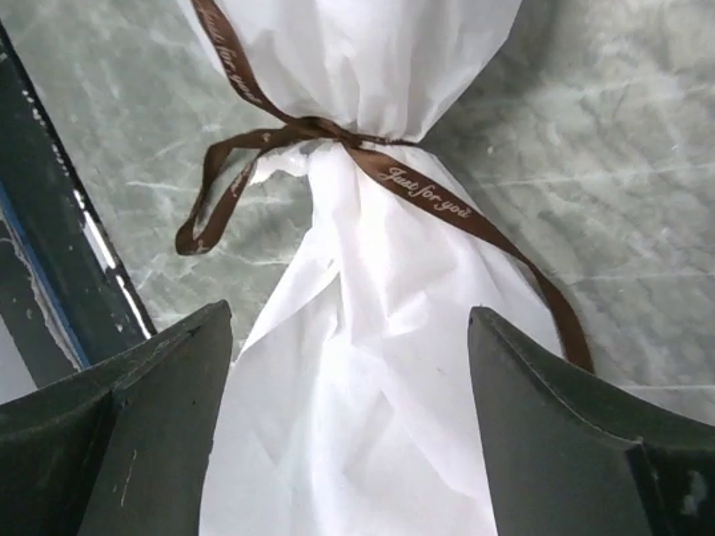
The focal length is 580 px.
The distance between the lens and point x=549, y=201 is 20 cm.
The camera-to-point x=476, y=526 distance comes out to 19 cm.
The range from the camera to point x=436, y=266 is 18 cm.
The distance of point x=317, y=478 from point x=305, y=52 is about 13 cm.
